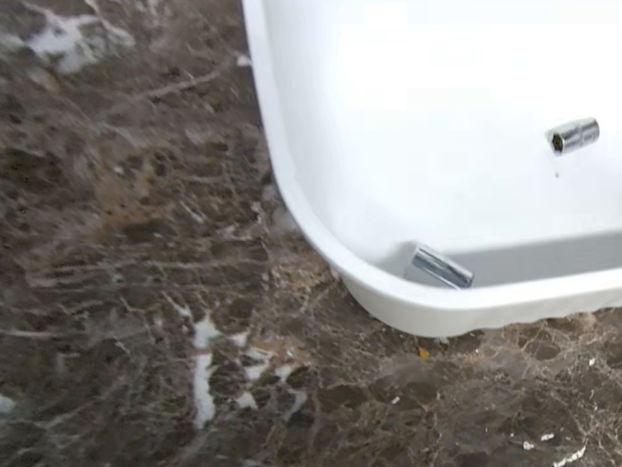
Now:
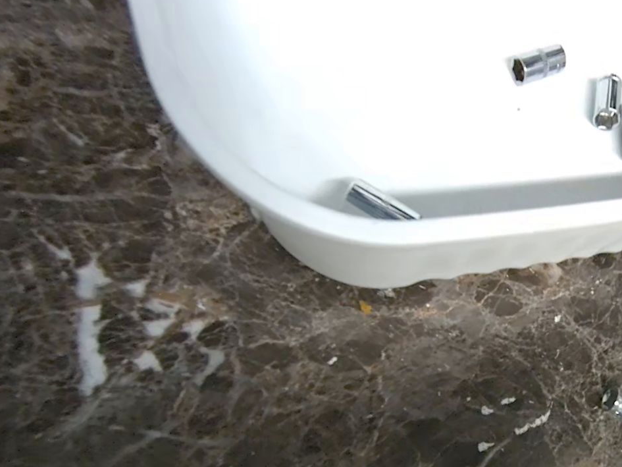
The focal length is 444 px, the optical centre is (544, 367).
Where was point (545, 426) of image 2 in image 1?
[580, 461]
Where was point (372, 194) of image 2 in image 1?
[432, 257]
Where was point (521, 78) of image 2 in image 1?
[560, 148]
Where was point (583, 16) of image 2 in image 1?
[614, 91]
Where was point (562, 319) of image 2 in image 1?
[596, 362]
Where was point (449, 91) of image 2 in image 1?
[497, 164]
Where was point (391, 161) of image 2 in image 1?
[447, 226]
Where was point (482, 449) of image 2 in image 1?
out of view
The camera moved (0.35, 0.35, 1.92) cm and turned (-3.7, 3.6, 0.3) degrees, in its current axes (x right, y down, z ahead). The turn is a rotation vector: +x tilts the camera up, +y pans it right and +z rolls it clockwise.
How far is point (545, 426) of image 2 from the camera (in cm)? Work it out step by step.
Same point in image 1: (580, 461)
Lens distortion: small
Corrected for the turn = (580, 461) rotated by (3.7, -3.6, -0.3) degrees = (552, 431)
Disparity in x = 552 - 545 = 7 px, too small to triangulate
Depth by eye ≈ 18.1 cm
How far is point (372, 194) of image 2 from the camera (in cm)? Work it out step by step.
Same point in image 1: (432, 257)
Lens distortion: small, but non-square pixels can throw off triangulation
Depth by eye ≈ 15.8 cm
